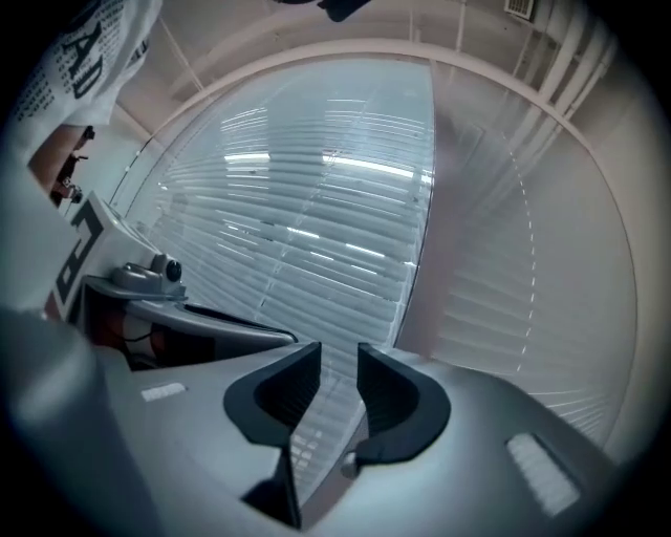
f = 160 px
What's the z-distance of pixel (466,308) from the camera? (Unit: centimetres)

Approximately 17.6cm.

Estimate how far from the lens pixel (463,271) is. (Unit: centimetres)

Approximately 18.9cm.

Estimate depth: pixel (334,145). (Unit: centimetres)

Approximately 30.2cm.

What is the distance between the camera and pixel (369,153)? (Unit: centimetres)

Approximately 27.7cm.

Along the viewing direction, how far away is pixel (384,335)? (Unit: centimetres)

Approximately 19.2cm.

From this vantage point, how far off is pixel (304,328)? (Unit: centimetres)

Approximately 21.3cm.

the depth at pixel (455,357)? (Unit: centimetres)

Approximately 16.2cm.

